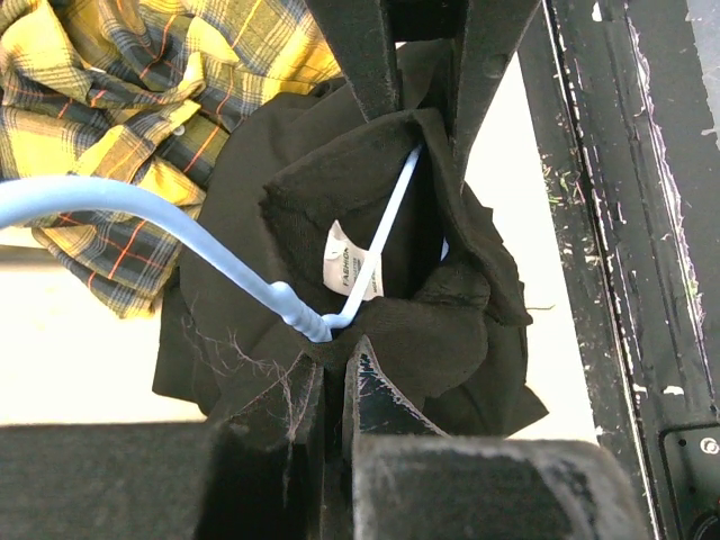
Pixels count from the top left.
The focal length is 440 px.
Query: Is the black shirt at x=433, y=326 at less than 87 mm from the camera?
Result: nope
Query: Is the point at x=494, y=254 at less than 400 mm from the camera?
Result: yep
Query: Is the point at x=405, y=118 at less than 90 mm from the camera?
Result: nope
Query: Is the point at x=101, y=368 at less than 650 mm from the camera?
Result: yep
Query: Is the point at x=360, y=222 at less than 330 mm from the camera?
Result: yep
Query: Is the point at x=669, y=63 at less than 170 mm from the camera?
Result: nope
